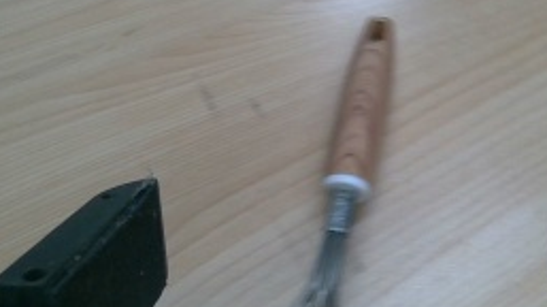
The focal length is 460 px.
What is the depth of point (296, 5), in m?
0.287
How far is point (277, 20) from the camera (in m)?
0.280
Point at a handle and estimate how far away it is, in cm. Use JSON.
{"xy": [352, 154], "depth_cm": 19.8}
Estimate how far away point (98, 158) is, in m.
0.225
